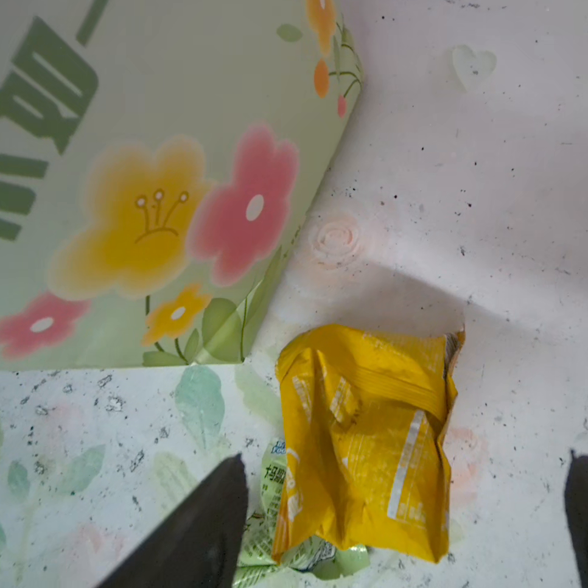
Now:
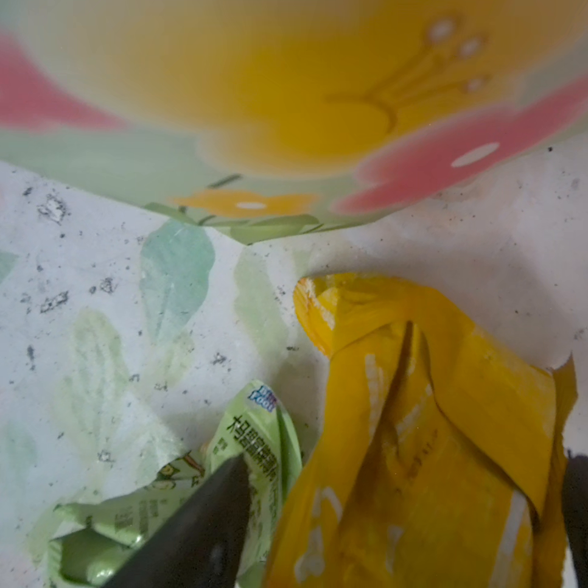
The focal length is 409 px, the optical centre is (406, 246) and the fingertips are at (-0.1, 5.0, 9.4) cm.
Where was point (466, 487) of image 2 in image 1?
[383, 421]
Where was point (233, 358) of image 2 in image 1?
[257, 436]
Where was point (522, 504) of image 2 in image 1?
[421, 415]
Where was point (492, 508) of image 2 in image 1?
[400, 425]
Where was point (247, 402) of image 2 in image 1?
[271, 455]
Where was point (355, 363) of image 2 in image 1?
[292, 382]
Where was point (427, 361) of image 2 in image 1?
[333, 364]
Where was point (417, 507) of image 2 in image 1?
[354, 439]
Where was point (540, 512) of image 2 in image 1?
[438, 416]
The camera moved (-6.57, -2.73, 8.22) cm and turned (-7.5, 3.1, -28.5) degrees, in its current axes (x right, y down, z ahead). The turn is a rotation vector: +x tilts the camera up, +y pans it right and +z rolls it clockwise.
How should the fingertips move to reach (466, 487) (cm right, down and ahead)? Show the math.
Same point in image 1: (383, 421)
Lens distortion: small
With the camera's turn undone = (383, 421) rotated by (7.5, -3.1, 28.5) degrees = (297, 328)
Disparity in x = 297 − 466 = -169 px
Pixels from centre = 297 − 406 = -109 px
Depth = (focal length × move right − pixels from centre × move ahead) / disparity = (409 × (-6.57) − (-109) × 8.22) / (-169) = (-2687.13 − (-895.98)) / (-169) = -1791.15 / (-169) = 10.6 cm
Right of the camera ≈ 1.6 cm
Down from the camera ≈ 5.8 cm
From the fingertips = (right, down, depth) − fingertips = (1.6, 5.8, 10.6) − (-0.1, 5.0, 9.4) = (1.7, 0.8, 1.2) cm
Is that point where the fingertips would close? maybe
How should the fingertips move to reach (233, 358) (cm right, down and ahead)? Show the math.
Same point in image 1: (257, 436)
Lens distortion: small, but non-square pixels can throw off triangulation
Depth ≈ 17.7 cm
Right of the camera ≈ -7.5 cm
Down from the camera ≈ 4.5 cm
From the fingertips = (right, down, depth) − fingertips = (-7.5, 4.5, 17.7) − (-0.1, 5.0, 9.4) = (-7.4, -0.5, 8.3) cm
Is that point where the fingertips would close? no
